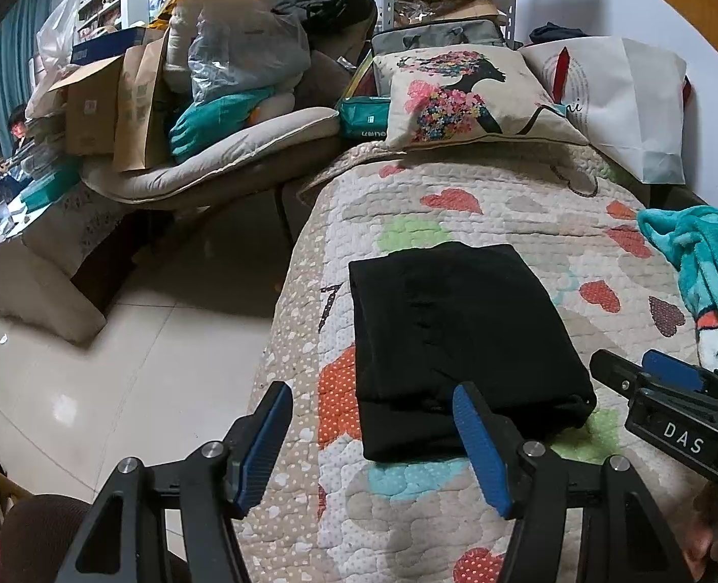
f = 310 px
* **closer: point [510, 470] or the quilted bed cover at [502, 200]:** Point [510, 470]
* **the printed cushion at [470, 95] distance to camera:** 44.5 centimetres
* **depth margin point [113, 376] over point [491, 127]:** 19.3 centimetres
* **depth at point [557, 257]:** 36.1 centimetres
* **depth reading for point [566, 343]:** 20.5 centimetres
